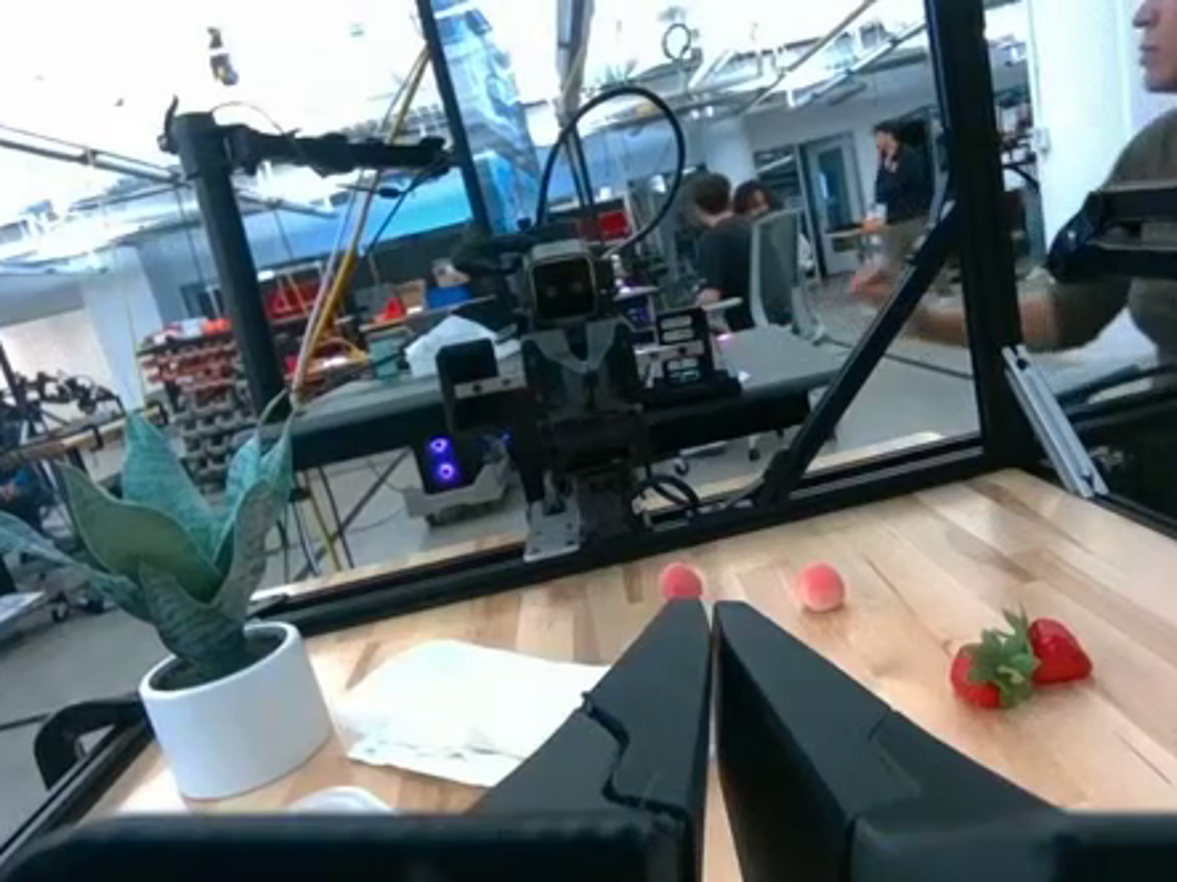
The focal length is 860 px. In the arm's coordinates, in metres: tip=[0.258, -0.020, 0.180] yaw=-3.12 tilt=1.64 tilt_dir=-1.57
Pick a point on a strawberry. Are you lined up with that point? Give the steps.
Strawberry: pixel (997, 662)
Where the gripper would land if lowered straight down: below the picture
Gap right in the picture ≈ 0.117 m
Gap up in the picture ≈ 0.235 m
Picture right, in the arm's axes = (cos(yaw), sin(yaw)) = (cos(-3.12), sin(-3.12)) = (-1.000, -0.022)
Picture up, in the arm's axes = (-sin(yaw), cos(yaw)) = (0.022, -1.000)
Move = gap right × picture right + gap up × picture up = 0.117 × (-1.000, -0.022) + 0.235 × (0.022, -1.000) = (-0.112, -0.238) m
Target = tip + move = (0.258, -0.020) + (-0.112, -0.238) = (0.146, -0.258) m
Distance to move = √((-0.112)² + (-0.238)²) = 0.263 m
Lined up (within 0.02 m)? 0.263 ≥ 0.02, so no
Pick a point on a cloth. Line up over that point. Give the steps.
Cloth: pixel (458, 705)
Where the gripper would land if lowered straight down: below the picture
Gap right in the picture ≈ -0.139 m
Gap up in the picture ≈ 0.301 m
Picture right, in the arm's axes = (cos(yaw), sin(yaw)) = (cos(-3.12), sin(-3.12)) = (-1.000, -0.022)
Picture up, in the arm's axes = (-sin(yaw), cos(yaw)) = (0.022, -1.000)
Move = gap right × picture right + gap up × picture up = -0.139 × (-1.000, -0.022) + 0.301 × (0.022, -1.000) = (0.146, -0.298) m
Target = tip + move = (0.258, -0.020) + (0.146, -0.298) = (0.404, -0.318) m
Distance to move = √(0.146² + (-0.298)²) = 0.332 m
Already lined up (within 0.02 m)? 0.332 ≥ 0.02, so no
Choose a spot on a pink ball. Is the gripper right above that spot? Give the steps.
Pink ball: pixel (819, 585)
Where the gripper would land if lowered straight down: below the picture
Gap right in the picture ≈ 0.061 m
Gap up in the picture ≈ 0.332 m
Picture right, in the arm's axes = (cos(yaw), sin(yaw)) = (cos(-3.12), sin(-3.12)) = (-1.000, -0.022)
Picture up, in the arm's axes = (-sin(yaw), cos(yaw)) = (0.022, -1.000)
Move = gap right × picture right + gap up × picture up = 0.061 × (-1.000, -0.022) + 0.332 × (0.022, -1.000) = (-0.054, -0.333) m
Target = tip + move = (0.258, -0.020) + (-0.054, -0.333) = (0.204, -0.353) m
Distance to move = √((-0.054)² + (-0.333)²) = 0.337 m
Lined up (within 0.02 m)? 0.337 ≥ 0.02, so no
